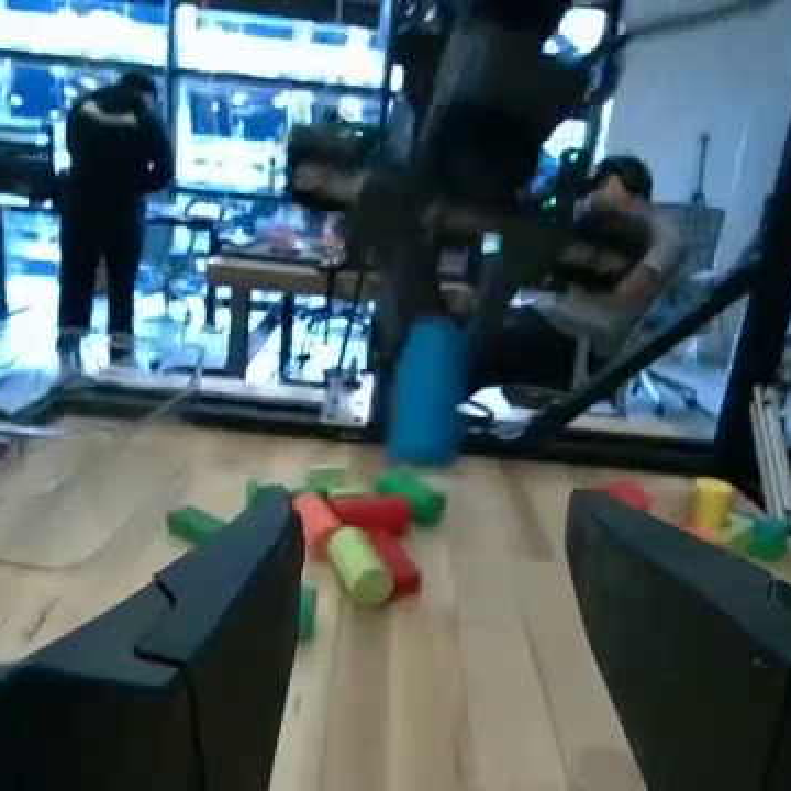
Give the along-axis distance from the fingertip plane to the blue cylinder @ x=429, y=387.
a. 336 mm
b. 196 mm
b. 196 mm
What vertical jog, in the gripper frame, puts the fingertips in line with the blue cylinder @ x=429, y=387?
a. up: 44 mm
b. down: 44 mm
b. down: 44 mm
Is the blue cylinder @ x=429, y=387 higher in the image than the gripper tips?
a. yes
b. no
a. yes
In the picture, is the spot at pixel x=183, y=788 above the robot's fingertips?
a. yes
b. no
b. no
